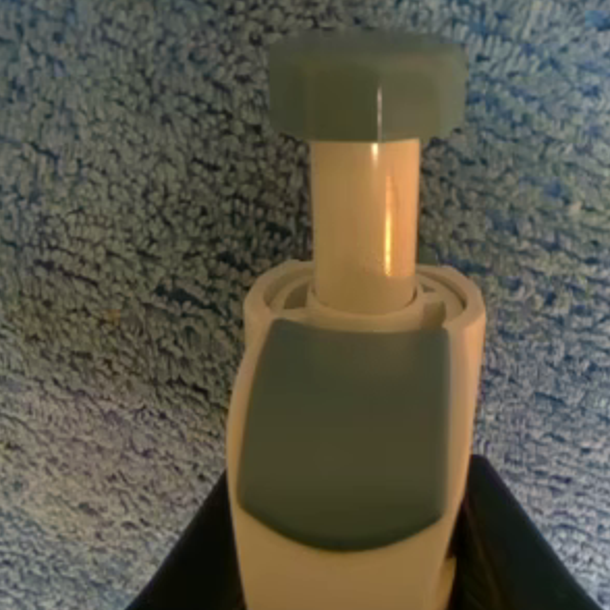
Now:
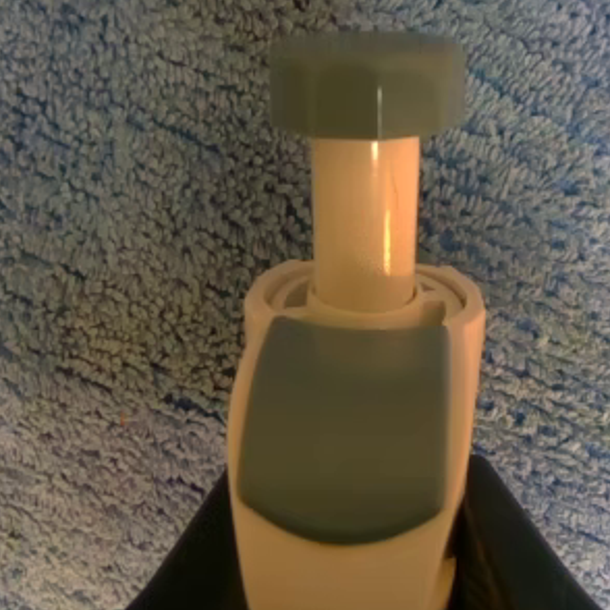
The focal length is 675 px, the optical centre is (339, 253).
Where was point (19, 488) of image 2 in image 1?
[10, 396]
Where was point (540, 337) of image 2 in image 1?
[571, 203]
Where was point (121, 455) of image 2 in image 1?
[115, 355]
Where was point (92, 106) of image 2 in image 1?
out of view
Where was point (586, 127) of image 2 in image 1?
out of view
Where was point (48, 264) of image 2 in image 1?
[15, 143]
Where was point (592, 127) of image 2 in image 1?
out of view
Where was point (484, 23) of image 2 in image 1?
out of view
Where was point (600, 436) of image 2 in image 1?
out of view
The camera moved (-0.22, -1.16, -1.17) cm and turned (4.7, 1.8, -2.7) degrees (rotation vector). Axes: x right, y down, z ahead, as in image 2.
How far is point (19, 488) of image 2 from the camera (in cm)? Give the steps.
Match in image 1: (10, 396)
Lens distortion: small
With the camera's turn undone = (10, 396) rotated by (-4.7, -1.8, 2.7) degrees = (-32, 441)
Parallax in x = -32 - 19 = -51 px
Pixels from centre = -32 - 339 = -371 px
Depth = (focal length × move right - pixels from centre × move ahead) / parallax = (675 × (-0.22) - (-371) × (-1.17)) / (-51) = (-148.5 - 434.07) / (-51) = -582.57 / (-51) = 11.4 cm
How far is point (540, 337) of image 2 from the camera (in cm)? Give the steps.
Match in image 1: (571, 203)
Lens distortion: small
With the camera's turn undone = (571, 203) rotated by (-4.7, -1.8, 2.7) degrees = (548, 269)
Parallax in y = 269 - 337 = -68 px
Pixels from centre = 269 - 253 = 16 px
Depth = (focal length × move down - pixels from centre × move ahead) / parallax = (675 × (-1.16) - 16 × (-1.17)) / (-68) = (-783 - (-18.72)) / (-68) = -764.28 / (-68) = 11.2 cm
